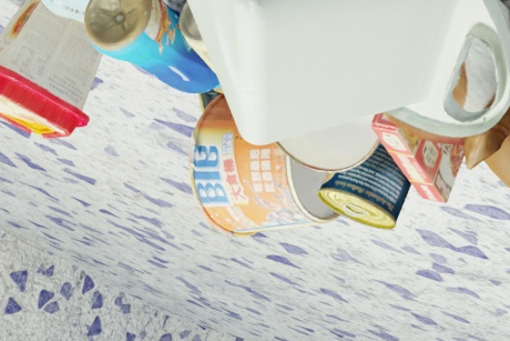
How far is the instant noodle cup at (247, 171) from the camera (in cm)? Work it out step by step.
Edge pixels: (199, 118), (338, 217)
True span ≈ 16.8 cm
Span in the image = sqrt((338 - 199)^2 + (217 - 118)^2) = 171 px
Focal length ≈ 1020 px
Distance from the camera = focal length * true span / span in the image = 1020 * 16.8 / 171 = 100.2 cm
